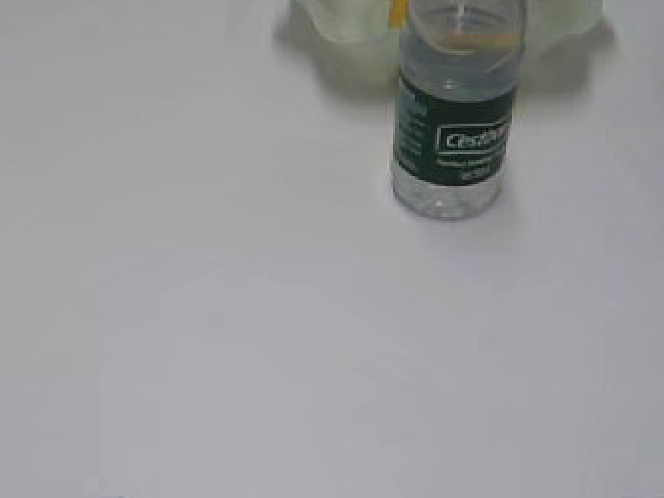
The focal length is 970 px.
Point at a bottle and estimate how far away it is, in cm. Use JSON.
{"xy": [467, 8], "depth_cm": 43.0}
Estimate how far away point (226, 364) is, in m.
0.433
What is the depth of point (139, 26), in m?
0.611
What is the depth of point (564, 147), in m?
0.549
